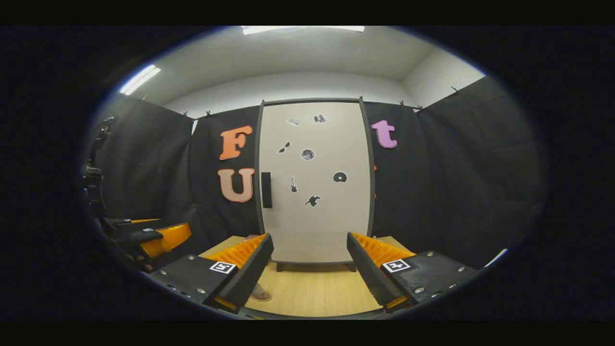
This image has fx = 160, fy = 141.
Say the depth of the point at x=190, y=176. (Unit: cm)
113.6 cm
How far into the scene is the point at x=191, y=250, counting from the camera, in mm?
1112 mm
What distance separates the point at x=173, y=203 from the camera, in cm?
107.5 cm
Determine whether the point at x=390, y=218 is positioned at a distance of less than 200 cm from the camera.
yes
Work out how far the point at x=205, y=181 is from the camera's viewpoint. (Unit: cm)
118.7 cm
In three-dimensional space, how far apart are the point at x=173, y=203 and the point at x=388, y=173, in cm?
188.1 cm
